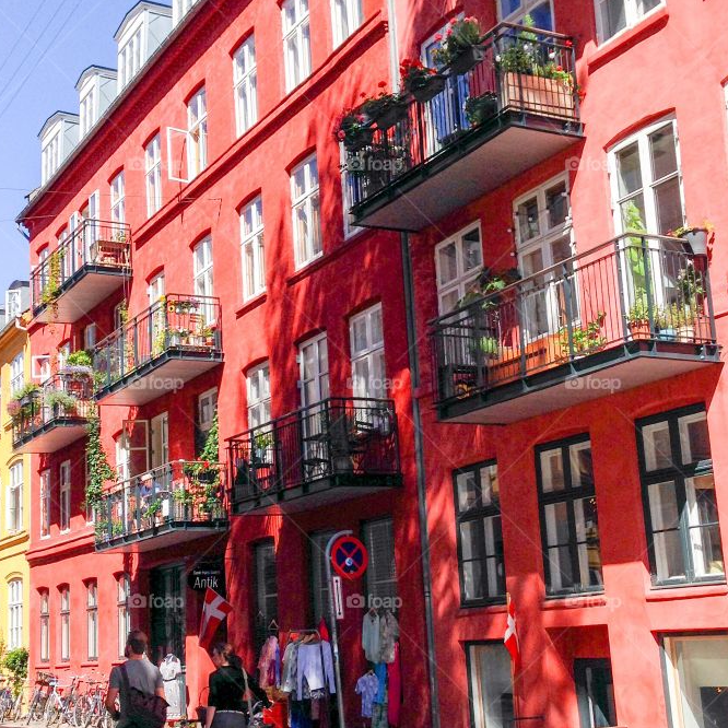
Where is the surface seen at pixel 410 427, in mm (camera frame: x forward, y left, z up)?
(16867, -660, -909)

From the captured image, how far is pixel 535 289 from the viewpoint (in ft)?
43.9

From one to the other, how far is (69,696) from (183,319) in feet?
31.9

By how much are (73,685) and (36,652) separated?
16.7ft

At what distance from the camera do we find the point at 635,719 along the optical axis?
41.2 feet

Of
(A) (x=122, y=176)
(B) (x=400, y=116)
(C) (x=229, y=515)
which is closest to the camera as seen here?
(B) (x=400, y=116)

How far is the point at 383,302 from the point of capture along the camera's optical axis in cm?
1771

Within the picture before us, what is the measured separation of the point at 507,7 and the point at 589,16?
191 centimetres

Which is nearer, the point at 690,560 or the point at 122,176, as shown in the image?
the point at 690,560

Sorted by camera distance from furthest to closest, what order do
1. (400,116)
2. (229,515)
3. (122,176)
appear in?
(122,176) > (229,515) > (400,116)

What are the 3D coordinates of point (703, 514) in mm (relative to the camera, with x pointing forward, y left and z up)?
(12198, -3482, -1542)

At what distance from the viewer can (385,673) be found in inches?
655

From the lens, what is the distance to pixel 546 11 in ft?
49.5

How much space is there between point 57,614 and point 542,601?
1983 centimetres

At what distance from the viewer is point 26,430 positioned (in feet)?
99.0

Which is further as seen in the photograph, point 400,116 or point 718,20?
point 400,116

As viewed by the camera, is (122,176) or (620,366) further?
(122,176)

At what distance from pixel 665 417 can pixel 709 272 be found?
5.36 ft

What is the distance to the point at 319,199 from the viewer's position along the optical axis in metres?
19.7

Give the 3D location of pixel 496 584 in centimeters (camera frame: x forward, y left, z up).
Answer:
(1523, -170, -283)

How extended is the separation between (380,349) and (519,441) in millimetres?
3797

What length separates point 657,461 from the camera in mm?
12820

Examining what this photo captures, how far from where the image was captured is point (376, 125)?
16374mm
